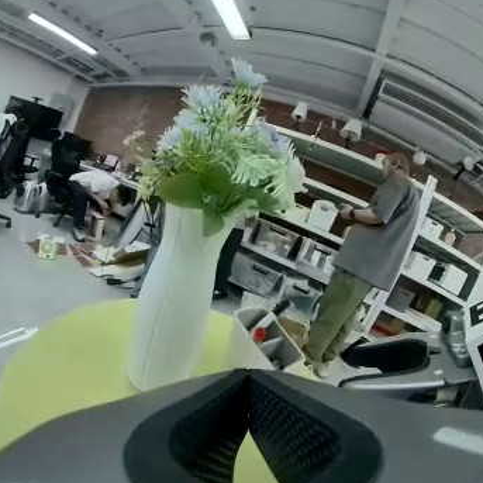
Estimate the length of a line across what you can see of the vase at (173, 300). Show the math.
Physical span ≈ 7.8 cm
Edge pixels: (141, 292), (209, 310)
Span in the image = √((209 − 141)² + (310 − 292)²) = 70 px
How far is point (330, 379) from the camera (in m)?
1.495
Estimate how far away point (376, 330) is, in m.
2.386
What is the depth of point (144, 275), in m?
1.481
